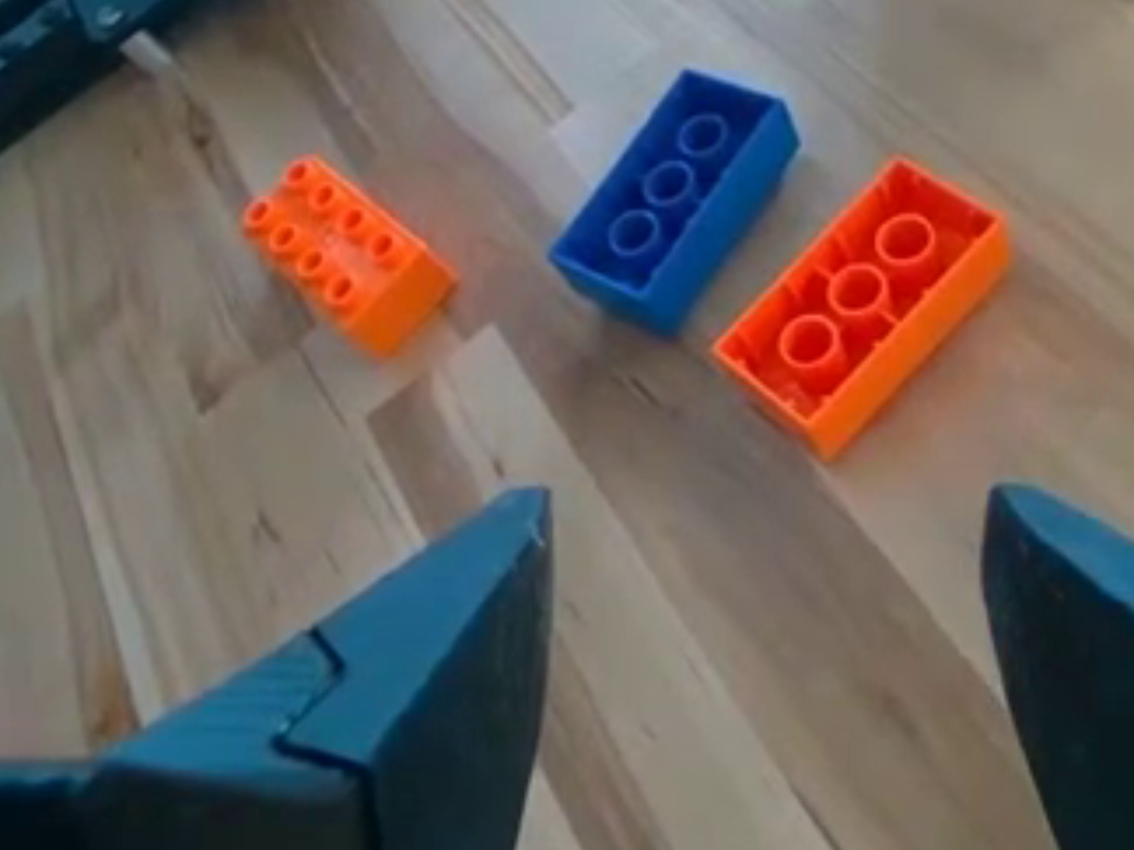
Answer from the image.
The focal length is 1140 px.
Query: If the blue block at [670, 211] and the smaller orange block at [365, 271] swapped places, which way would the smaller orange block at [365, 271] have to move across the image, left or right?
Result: right
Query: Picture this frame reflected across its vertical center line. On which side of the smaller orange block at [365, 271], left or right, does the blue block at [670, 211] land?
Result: left
